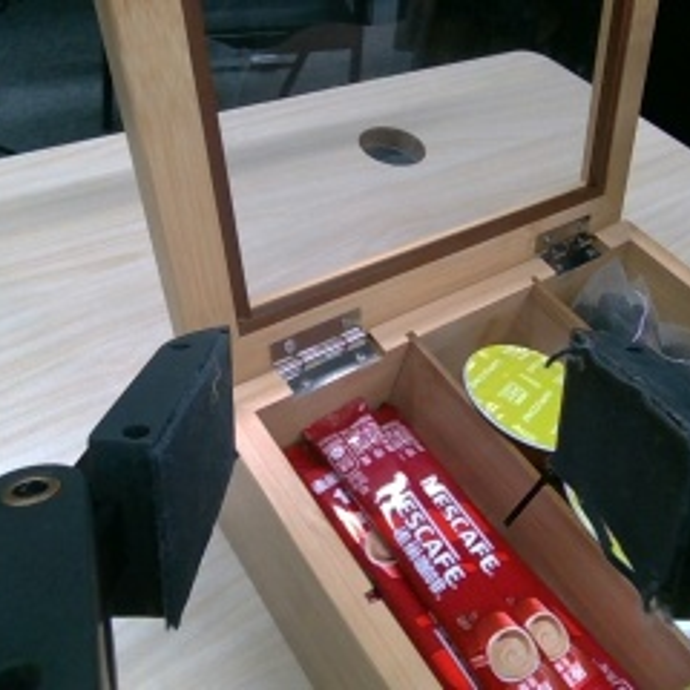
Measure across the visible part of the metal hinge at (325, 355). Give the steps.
Physical size ≈ 2.0 cm
Opposite edges: (313, 326), (336, 379)
Size in pixels = √((336 − 313)² + (379 − 326)²) = 58 px
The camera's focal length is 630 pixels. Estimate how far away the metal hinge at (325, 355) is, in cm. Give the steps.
Distance from the camera = focal length × physical size / size in pixels = 630 × 2.0 / 58 = 21.7 cm
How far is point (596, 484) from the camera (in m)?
0.09
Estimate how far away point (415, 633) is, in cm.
19.1
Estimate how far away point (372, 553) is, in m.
0.21
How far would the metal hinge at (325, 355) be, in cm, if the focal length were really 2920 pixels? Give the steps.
Distance from the camera = focal length × physical size / size in pixels = 2920 × 2.0 / 58 = 100.7 cm
